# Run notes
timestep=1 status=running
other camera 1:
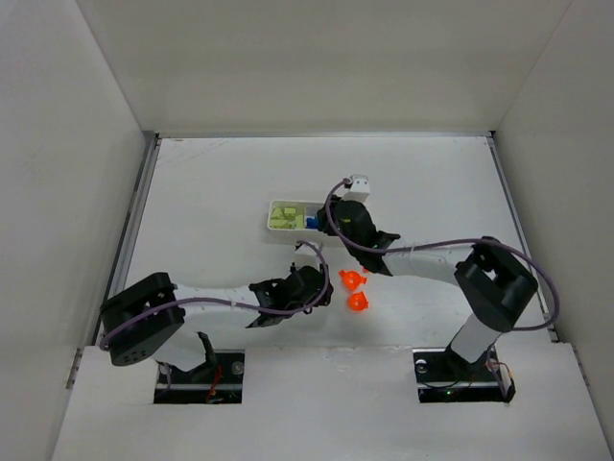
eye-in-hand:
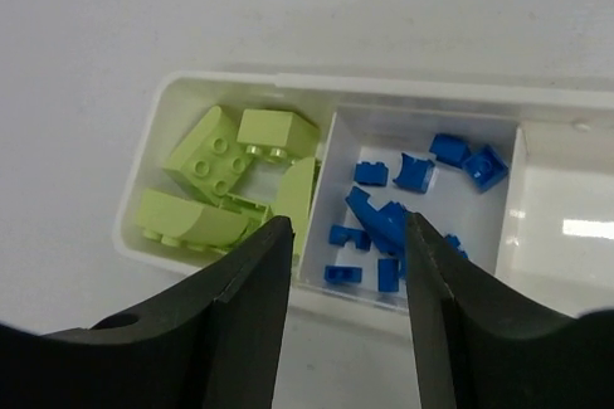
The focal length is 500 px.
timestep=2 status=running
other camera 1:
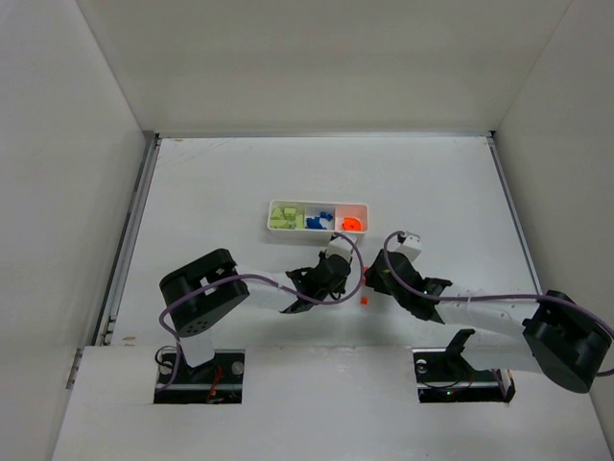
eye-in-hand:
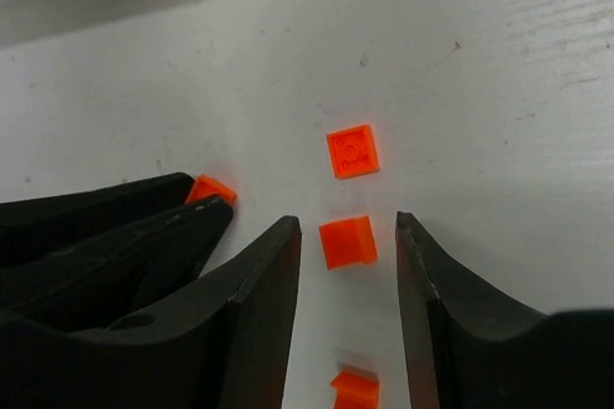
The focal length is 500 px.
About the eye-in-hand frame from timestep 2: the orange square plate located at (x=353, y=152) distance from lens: 173 millimetres.
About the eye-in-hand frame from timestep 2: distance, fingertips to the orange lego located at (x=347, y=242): 26 millimetres.
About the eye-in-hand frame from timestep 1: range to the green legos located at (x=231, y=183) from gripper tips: 143 millimetres.
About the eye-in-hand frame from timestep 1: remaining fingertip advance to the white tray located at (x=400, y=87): 75 millimetres.
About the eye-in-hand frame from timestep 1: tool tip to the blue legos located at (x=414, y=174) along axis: 74 millimetres.
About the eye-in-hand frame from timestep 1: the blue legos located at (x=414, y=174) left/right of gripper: Right.
